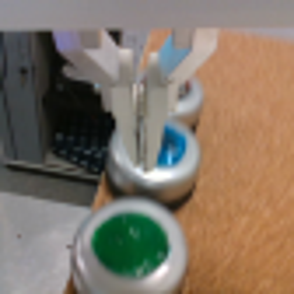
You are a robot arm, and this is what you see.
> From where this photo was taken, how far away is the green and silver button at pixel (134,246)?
Around 20.9 centimeters.
